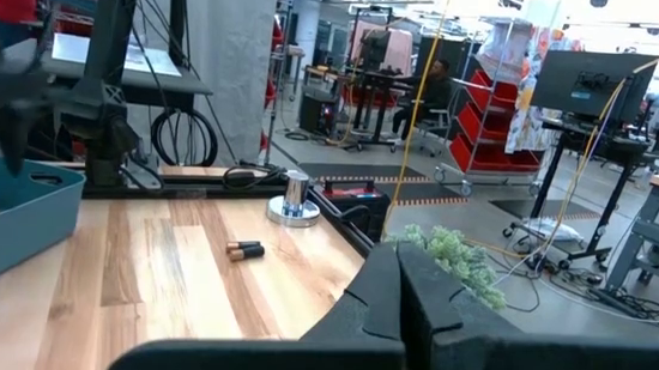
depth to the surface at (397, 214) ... 3203 millimeters
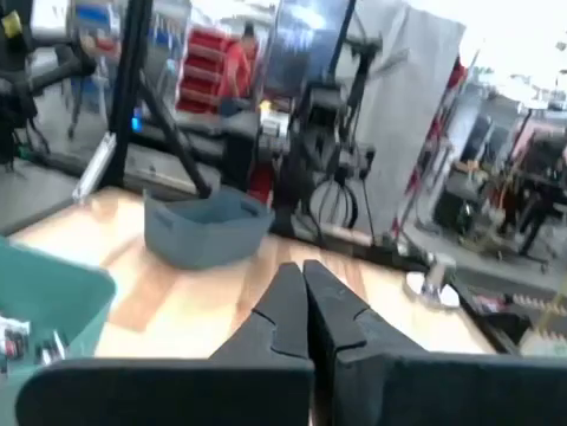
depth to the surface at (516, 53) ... 4435 millimeters
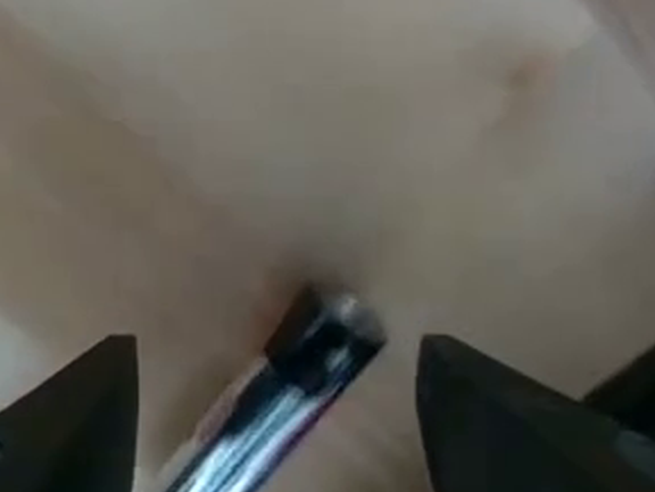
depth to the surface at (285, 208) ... 106 millimeters
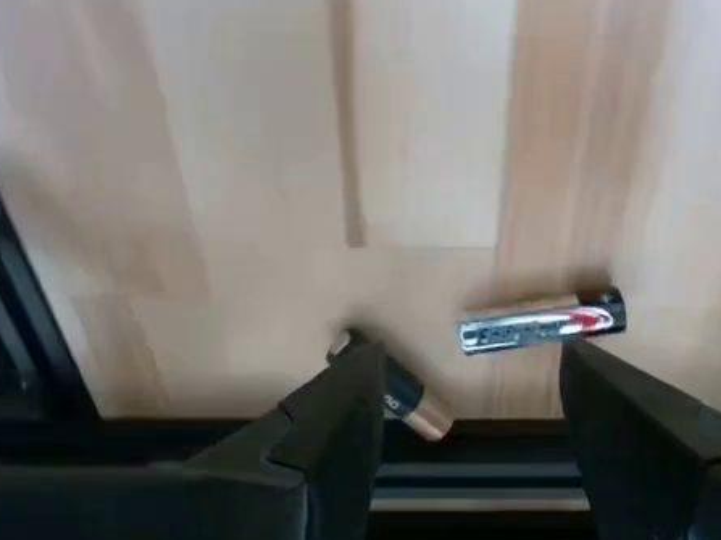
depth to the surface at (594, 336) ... 154 millimeters
